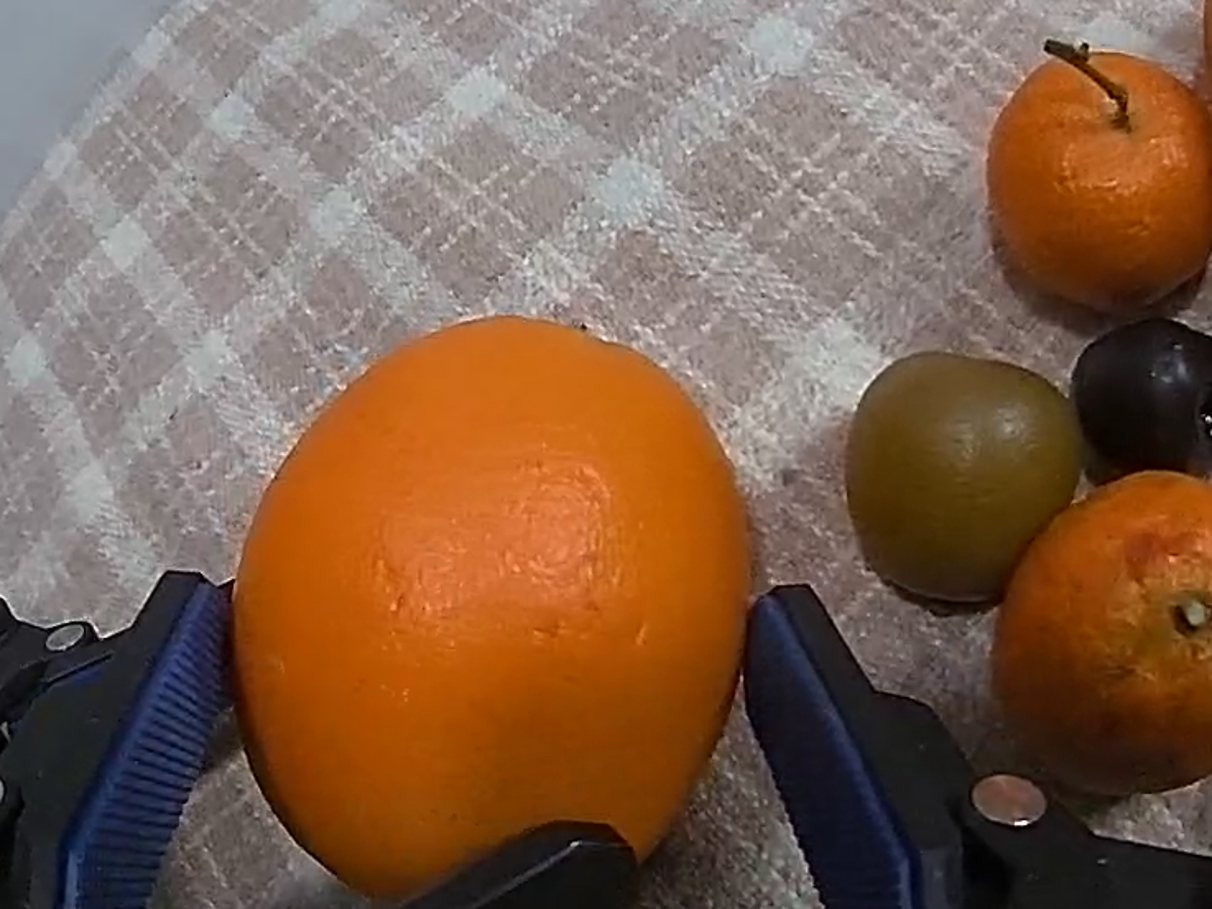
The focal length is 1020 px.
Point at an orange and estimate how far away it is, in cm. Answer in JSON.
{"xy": [490, 589], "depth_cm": 10.0}
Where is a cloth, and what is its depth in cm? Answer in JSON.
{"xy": [647, 32], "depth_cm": 19.0}
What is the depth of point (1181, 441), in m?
0.107
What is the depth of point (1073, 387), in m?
0.123
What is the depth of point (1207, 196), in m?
0.110
